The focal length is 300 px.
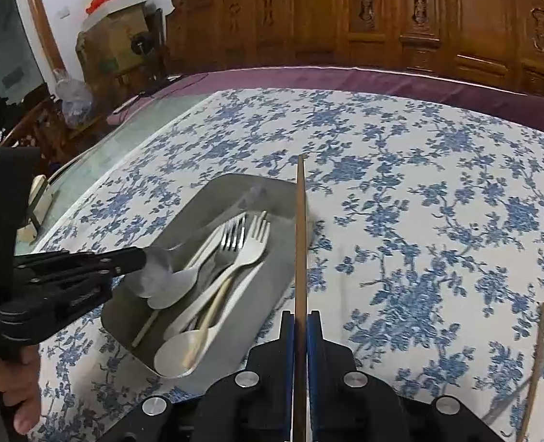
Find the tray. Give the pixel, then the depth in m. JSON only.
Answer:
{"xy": [249, 299], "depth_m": 0.215}

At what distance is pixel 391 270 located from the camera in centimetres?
25.1

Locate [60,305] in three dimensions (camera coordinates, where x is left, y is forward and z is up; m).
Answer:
(0.117, 0.127, -0.042)

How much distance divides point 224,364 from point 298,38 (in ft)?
4.47

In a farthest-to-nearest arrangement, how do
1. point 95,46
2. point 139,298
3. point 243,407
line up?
1. point 95,46
2. point 139,298
3. point 243,407

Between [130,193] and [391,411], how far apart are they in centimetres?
50.7

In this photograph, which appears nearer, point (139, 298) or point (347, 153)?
point (139, 298)

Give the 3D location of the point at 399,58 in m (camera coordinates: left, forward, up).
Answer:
(-0.480, 0.969, 0.658)

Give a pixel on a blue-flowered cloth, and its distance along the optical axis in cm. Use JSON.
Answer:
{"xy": [446, 213], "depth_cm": 28.4}

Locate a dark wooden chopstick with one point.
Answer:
[300,261]

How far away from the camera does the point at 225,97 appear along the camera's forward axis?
702 mm

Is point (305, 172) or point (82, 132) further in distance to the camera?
point (82, 132)

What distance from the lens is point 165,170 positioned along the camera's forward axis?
49.4cm

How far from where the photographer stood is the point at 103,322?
0.22m

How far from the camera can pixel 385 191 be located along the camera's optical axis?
33.0 centimetres

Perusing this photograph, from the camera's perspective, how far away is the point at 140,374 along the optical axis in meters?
0.23

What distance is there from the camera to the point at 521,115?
0.62m

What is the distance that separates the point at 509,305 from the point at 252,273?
22.5 centimetres

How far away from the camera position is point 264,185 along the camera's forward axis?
0.31 m

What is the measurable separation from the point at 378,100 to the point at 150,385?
0.58m
